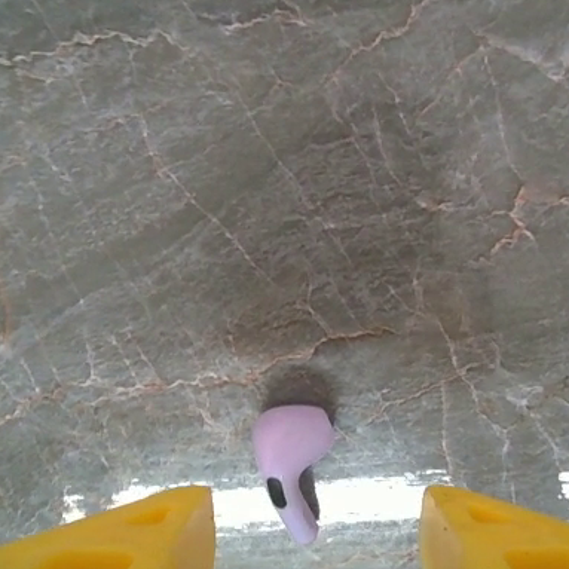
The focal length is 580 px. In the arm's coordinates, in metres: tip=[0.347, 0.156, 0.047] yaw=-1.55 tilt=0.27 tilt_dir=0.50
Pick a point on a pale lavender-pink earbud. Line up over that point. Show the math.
Pale lavender-pink earbud: at (294, 437)
Spot straight below the gripper: (332, 437)
Offset right in the image ≈ -0.008 m
Offset up in the image ≈ 0.000 m
Image right, in the arm's axes = (cos(yaw), sin(yaw)) = (cos(-1.55), sin(-1.55)) = (0.021, -1.000)
Image up, in the arm's axes = (-sin(yaw), cos(yaw)) = (1.000, 0.021)
Move = offset right × image right + offset up × image up = -0.008 × (0.021, -1.000) + 0.000 × (1.000, 0.021) = (0.000, 0.008) m
Goal = tip + move = (0.347, 0.156) + (0.000, 0.008) = (0.347, 0.164) m
Distance to move = √(0.000² + 0.008²) = 0.008 m
Lined up before moving (within 0.02 m)? 0.008 < 0.02, so yes
